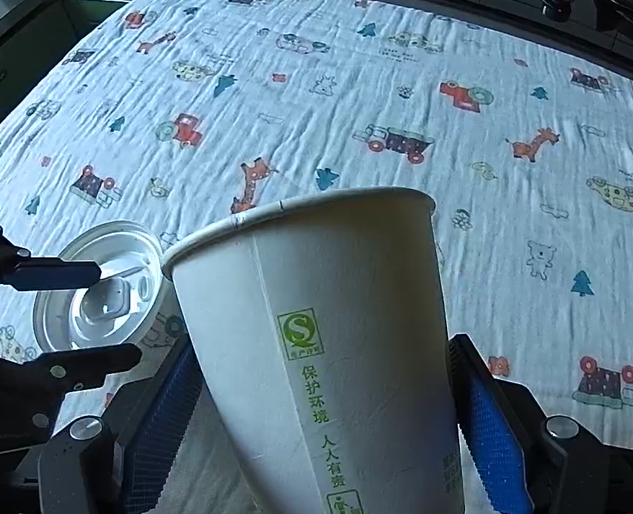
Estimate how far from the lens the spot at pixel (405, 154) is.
12.0 in.
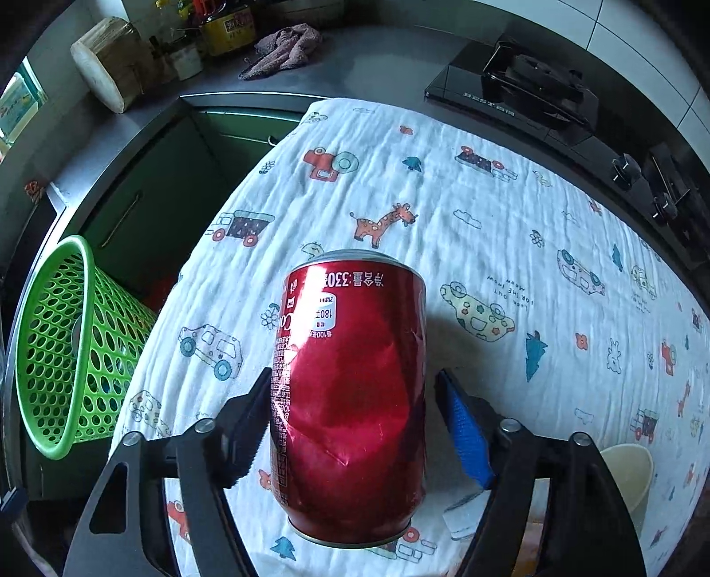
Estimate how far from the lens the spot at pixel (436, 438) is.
5.1 in.
